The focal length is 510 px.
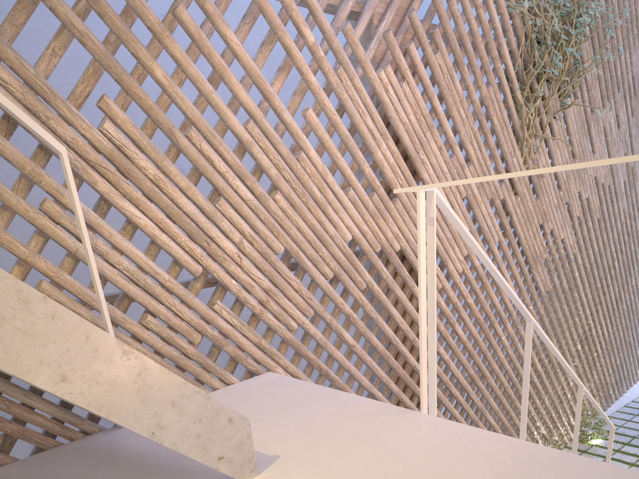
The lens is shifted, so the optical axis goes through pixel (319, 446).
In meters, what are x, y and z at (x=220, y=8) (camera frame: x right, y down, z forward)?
(-0.26, -1.16, 1.36)

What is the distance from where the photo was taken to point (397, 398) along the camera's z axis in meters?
2.33

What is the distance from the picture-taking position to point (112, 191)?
1.21 meters

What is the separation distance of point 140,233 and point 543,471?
8.85ft

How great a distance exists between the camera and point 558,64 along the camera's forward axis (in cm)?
240

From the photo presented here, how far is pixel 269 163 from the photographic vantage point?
1507 millimetres

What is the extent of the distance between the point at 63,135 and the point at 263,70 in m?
2.50

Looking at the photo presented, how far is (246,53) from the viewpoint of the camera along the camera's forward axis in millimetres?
1379

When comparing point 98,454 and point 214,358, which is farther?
point 214,358

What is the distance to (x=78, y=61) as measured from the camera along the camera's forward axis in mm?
2474

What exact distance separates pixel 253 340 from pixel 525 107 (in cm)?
190

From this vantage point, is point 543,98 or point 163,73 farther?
point 543,98

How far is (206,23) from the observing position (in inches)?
53.0

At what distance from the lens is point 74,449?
1214 millimetres

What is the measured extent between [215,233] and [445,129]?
4.06ft

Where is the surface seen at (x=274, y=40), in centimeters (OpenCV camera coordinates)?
(-13, -118, 149)

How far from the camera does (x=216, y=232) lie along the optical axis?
4.68 feet

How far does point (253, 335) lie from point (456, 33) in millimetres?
1599

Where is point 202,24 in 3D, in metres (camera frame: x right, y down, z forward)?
(-0.31, -1.11, 1.35)

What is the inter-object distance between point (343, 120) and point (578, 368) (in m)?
2.45

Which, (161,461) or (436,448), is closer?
(436,448)

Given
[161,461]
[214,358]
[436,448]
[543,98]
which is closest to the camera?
[436,448]

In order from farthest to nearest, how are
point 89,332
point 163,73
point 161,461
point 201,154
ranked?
point 201,154
point 163,73
point 161,461
point 89,332
